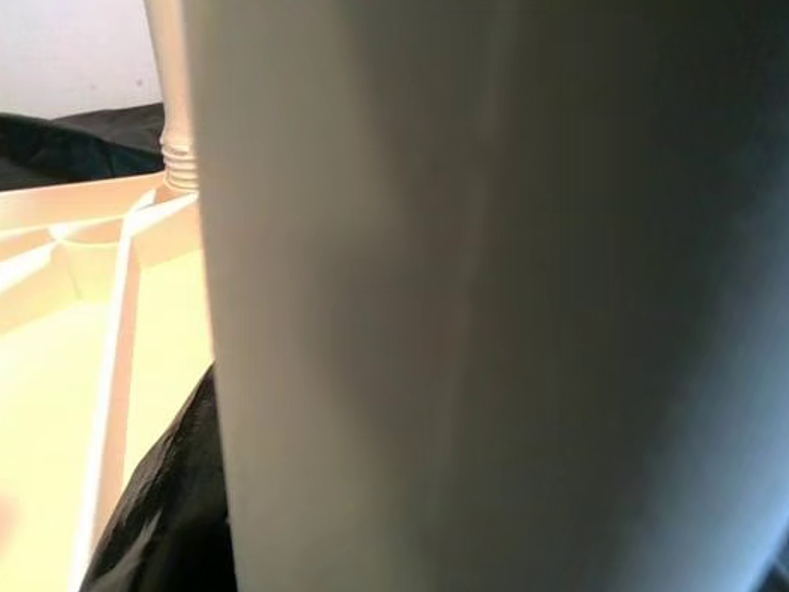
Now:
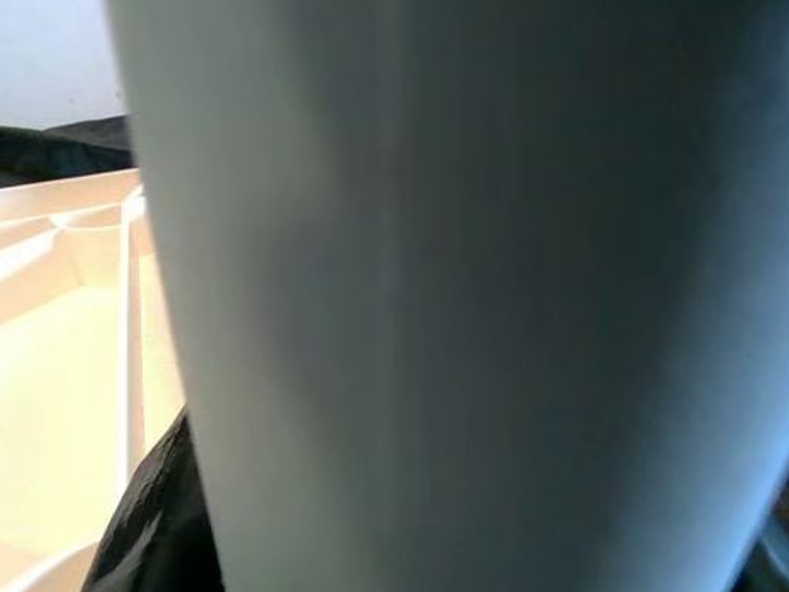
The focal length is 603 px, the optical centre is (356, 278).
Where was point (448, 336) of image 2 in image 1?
out of view
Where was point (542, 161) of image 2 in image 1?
out of view
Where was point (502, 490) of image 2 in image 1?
out of view
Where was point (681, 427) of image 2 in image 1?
out of view
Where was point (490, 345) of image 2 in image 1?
out of view
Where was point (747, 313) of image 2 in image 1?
out of view
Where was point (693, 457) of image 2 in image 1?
out of view
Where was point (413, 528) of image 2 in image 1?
out of view
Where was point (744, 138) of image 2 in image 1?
out of view
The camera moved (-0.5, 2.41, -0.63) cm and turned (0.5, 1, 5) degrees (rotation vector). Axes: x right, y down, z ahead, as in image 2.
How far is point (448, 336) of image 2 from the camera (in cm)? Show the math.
In image 1: out of view, so can't triangulate
Estimated depth: about 4.2 cm
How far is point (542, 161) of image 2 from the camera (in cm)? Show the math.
In image 1: out of view, so can't triangulate
Estimated depth: about 3.6 cm
